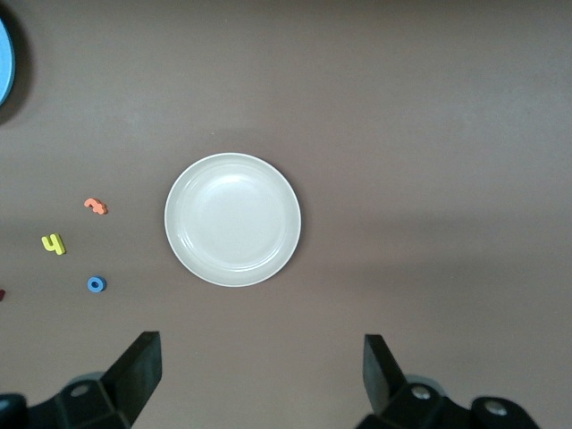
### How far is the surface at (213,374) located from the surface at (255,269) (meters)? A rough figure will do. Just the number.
0.20

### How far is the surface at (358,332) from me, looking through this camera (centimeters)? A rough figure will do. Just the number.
56

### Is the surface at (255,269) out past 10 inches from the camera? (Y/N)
Y.

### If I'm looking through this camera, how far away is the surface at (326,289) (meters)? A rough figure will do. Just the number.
0.55

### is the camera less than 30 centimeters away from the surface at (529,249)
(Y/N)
N.

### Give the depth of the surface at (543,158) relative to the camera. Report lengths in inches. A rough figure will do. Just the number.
20

